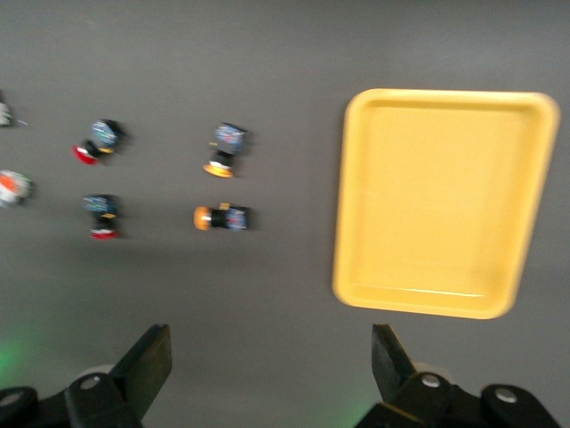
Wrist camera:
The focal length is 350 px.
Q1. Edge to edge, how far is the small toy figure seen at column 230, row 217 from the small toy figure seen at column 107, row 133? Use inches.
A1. 6.5

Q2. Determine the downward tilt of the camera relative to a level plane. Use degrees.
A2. 70

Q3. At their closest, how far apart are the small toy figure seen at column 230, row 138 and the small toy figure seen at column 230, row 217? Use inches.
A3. 1.8

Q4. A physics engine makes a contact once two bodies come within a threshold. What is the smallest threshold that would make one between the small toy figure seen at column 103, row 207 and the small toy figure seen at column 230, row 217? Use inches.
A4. 6.3

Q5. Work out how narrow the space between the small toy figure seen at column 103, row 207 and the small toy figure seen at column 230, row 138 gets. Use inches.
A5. 7.7

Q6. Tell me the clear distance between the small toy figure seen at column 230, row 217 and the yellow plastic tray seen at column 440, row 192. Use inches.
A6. 5.5

